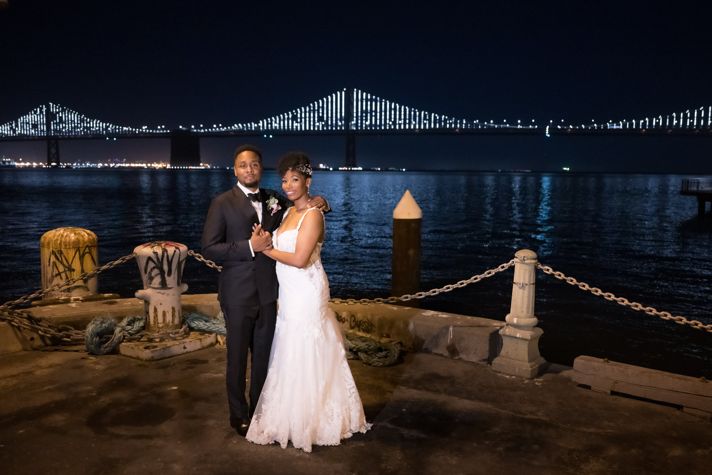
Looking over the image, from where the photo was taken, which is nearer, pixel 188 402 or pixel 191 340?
pixel 188 402

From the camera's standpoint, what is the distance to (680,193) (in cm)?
4238

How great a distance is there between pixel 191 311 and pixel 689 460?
3982 millimetres

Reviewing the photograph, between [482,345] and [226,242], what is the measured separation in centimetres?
232

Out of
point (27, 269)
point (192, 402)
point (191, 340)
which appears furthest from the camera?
point (27, 269)

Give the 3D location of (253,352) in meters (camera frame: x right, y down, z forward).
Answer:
(-0.59, 0.66, 3.38)

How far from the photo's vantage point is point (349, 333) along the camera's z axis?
16.4 ft

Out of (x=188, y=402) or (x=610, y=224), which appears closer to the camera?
(x=188, y=402)

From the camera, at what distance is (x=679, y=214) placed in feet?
121

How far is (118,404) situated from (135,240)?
1968 cm

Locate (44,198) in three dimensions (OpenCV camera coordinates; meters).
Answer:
(-23.77, -2.97, 45.07)

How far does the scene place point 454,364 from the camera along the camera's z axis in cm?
458

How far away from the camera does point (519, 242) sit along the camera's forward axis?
23.2m

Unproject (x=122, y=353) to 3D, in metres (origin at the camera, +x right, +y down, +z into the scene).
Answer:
(-1.82, 0.91, 4.62)

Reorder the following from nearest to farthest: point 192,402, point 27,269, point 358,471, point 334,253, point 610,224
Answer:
point 358,471
point 192,402
point 27,269
point 334,253
point 610,224

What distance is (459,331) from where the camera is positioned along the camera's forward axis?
15.4 feet

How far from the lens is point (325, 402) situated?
10.5 feet

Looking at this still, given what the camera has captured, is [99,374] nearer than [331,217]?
Yes

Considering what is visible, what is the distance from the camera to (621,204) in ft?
152

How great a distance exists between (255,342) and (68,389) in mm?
1515

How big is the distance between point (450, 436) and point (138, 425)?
5.87 feet

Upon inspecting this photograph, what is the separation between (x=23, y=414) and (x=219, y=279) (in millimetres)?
1449

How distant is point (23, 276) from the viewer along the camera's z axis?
48.4 ft
